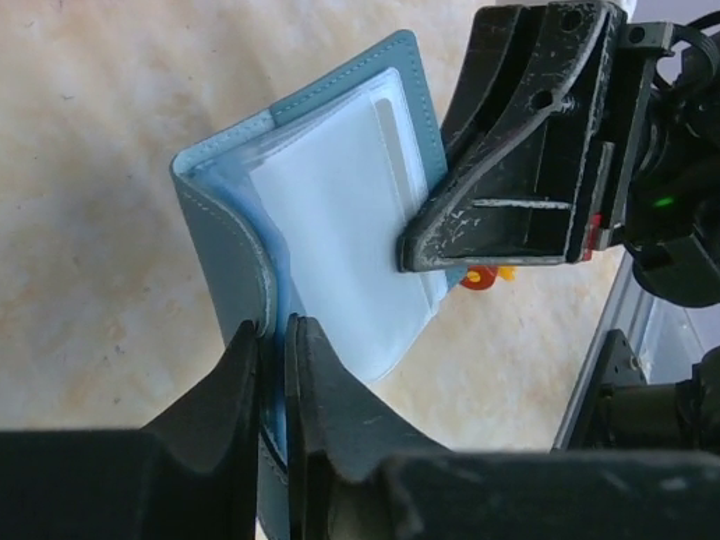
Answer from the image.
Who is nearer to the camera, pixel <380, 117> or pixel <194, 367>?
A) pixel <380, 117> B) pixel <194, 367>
A

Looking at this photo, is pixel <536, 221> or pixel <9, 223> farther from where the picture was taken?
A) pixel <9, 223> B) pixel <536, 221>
B

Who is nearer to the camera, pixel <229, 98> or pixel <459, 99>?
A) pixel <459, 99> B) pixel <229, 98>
A

